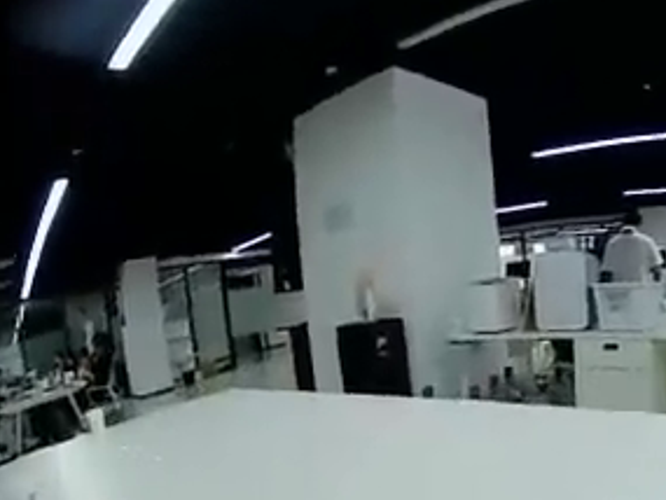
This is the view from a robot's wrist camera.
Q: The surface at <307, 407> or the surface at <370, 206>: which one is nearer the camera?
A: the surface at <307, 407>
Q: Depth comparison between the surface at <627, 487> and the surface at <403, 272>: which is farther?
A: the surface at <403, 272>
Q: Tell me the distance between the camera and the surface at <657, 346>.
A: 1.82 meters
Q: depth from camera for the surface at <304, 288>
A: 3.33 meters
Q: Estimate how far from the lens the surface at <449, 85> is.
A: 3.19 meters
